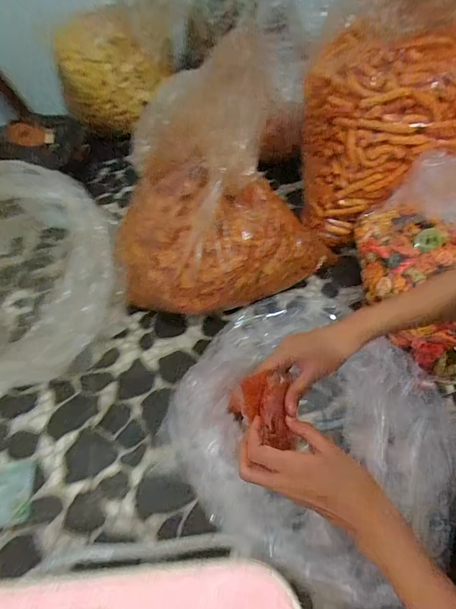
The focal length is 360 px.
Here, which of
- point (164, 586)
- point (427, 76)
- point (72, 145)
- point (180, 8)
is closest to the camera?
point (164, 586)

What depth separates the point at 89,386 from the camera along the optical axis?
26.55 inches

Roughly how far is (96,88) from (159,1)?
0.852 ft

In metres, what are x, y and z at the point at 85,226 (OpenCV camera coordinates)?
(-0.234, -0.128, 0.587)

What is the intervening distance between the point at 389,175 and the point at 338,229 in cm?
14.0

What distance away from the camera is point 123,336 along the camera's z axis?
2.412ft

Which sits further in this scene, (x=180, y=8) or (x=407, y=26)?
(x=180, y=8)

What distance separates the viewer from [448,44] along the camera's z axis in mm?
541

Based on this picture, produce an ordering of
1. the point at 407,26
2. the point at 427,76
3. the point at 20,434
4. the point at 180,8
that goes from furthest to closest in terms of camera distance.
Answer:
the point at 180,8
the point at 20,434
the point at 427,76
the point at 407,26

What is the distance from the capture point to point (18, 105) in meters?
1.119

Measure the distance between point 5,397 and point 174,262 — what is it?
427 millimetres

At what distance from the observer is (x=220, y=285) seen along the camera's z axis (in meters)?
0.597

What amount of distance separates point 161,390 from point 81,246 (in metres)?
0.290

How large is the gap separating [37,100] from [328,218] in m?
0.982

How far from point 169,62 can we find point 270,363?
3.357 feet

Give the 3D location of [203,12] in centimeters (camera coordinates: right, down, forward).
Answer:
(-5.3, -63.0, 77.4)

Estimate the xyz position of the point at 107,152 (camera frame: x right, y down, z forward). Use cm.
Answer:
(-40.4, -50.9, 120.2)

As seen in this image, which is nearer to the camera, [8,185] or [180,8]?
[8,185]

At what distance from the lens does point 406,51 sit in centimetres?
53.3

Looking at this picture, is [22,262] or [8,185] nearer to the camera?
[8,185]

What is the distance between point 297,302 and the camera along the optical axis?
71.2cm

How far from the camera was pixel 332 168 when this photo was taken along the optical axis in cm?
69.0

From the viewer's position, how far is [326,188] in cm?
72.0
